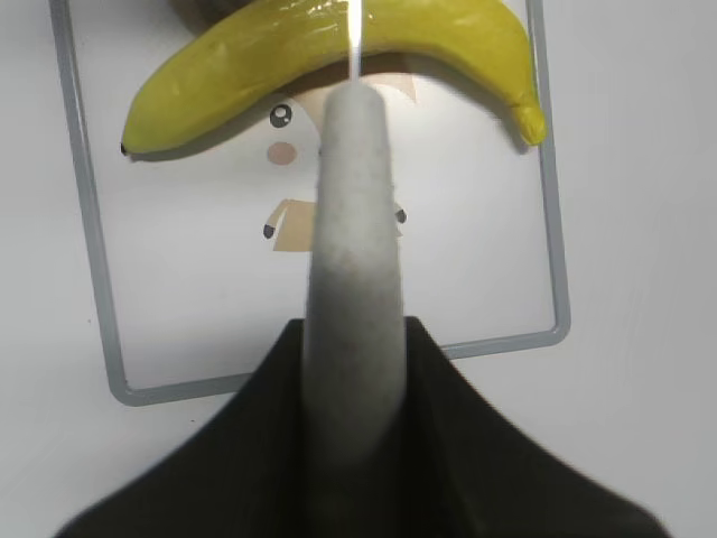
As for pixel (309,495) and pixel (668,256), the farther away is pixel (668,256).
The camera sees pixel (81,393) at a depth of 25.9 cm.
Measured from the camera, pixel (496,382) is 27.2 cm away.
Looking through the camera, pixel (182,290) is about 25.3 cm away.
Between pixel (496,382) and pixel (136,49), the distance is 22.8 cm.
